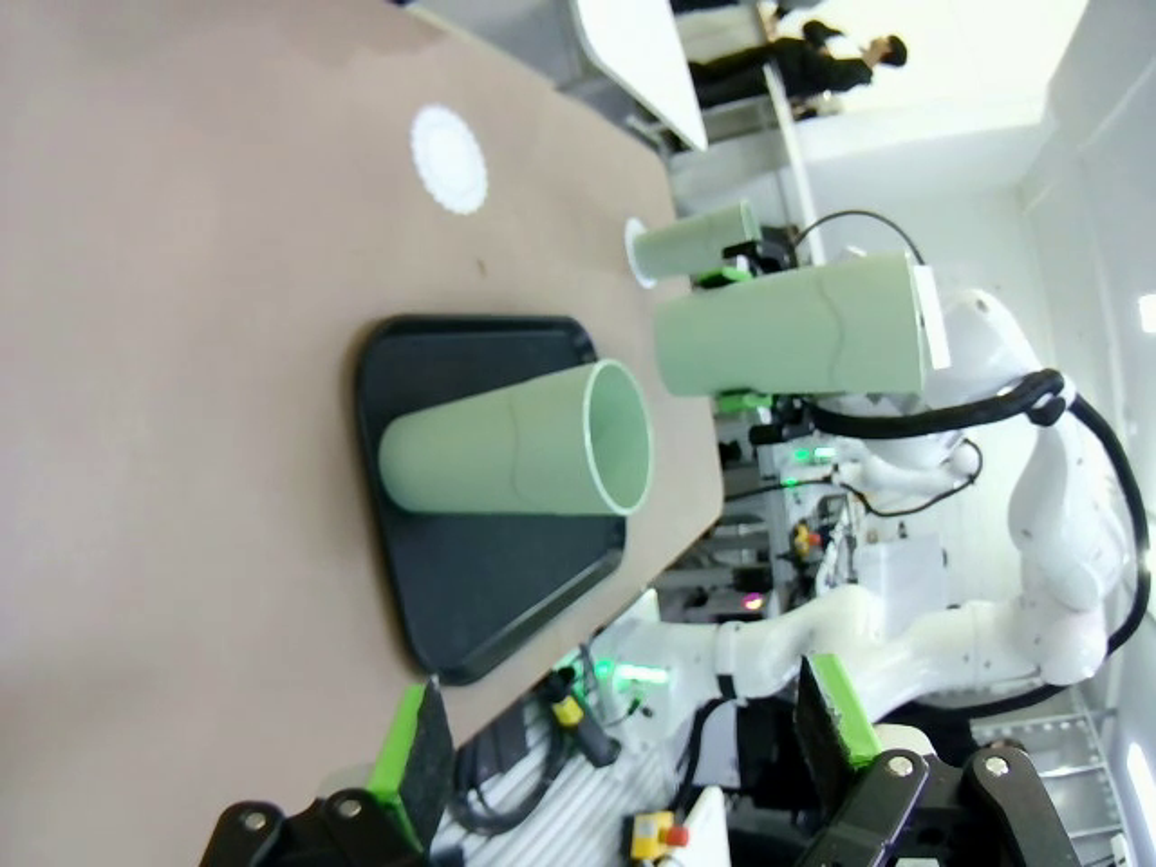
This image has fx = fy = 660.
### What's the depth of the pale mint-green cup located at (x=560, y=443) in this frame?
33 cm

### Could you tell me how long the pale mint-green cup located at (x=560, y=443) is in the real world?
17 cm

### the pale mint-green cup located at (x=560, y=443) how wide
7 cm

